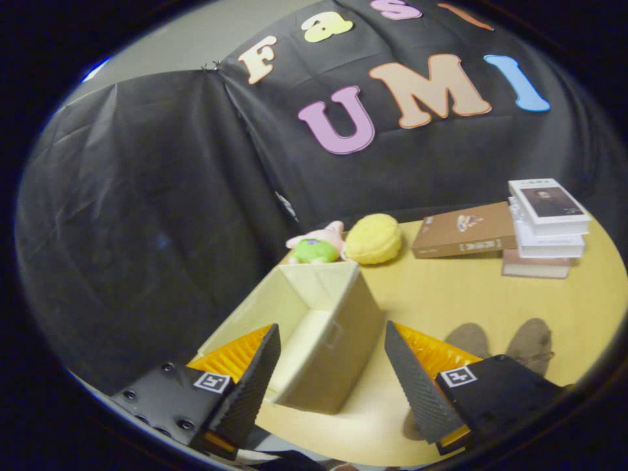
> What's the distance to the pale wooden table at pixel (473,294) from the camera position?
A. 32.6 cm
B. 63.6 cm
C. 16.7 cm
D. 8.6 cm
A
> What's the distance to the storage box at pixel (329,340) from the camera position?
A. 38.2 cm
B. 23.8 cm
B
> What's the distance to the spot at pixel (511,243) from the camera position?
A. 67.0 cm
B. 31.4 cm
B
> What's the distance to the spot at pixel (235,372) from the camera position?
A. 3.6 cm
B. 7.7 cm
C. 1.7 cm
B
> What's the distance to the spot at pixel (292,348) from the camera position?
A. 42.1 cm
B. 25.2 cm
A
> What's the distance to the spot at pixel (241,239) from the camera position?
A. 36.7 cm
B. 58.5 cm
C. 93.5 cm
C
